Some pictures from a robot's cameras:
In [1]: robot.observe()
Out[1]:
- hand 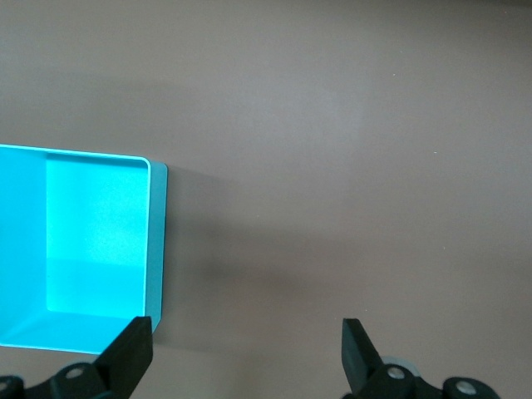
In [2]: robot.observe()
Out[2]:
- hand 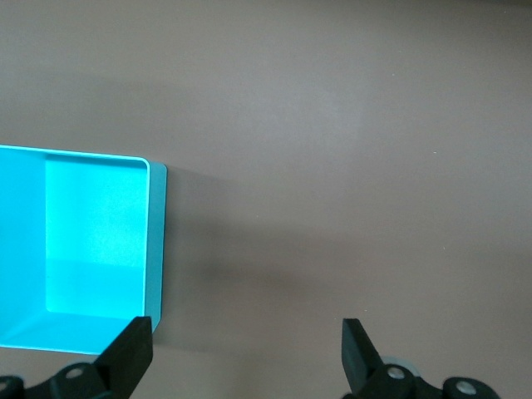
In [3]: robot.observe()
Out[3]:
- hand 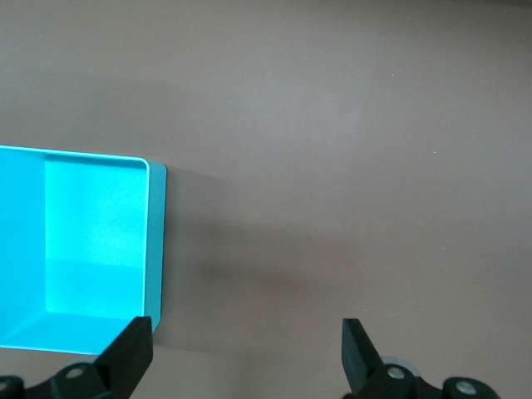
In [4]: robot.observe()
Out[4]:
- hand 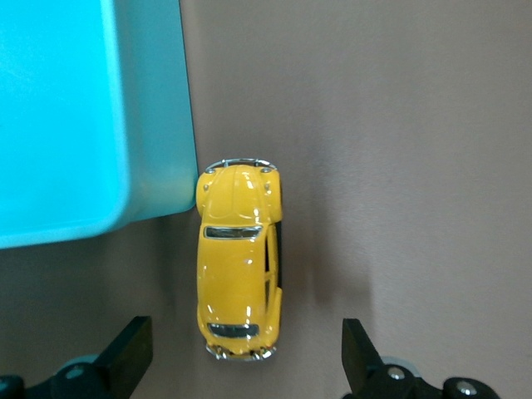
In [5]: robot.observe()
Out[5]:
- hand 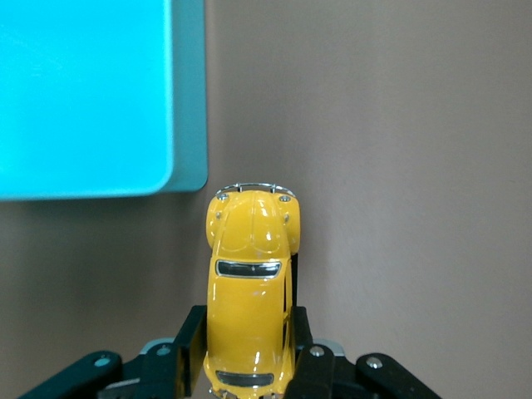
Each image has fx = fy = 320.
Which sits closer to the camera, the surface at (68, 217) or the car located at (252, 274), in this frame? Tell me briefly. The car located at (252, 274).
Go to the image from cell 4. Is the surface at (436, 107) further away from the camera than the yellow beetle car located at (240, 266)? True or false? True.
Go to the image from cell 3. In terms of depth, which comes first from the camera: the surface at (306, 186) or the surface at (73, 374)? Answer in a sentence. The surface at (73, 374) sits closer.
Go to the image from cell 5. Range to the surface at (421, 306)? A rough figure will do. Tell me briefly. 26cm, roughly.
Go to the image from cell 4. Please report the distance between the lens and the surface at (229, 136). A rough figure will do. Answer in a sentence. It's 20cm away.
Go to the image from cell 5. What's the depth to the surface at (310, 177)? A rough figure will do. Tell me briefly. About 27cm.
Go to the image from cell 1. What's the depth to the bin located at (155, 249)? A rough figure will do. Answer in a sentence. The depth is 54cm.
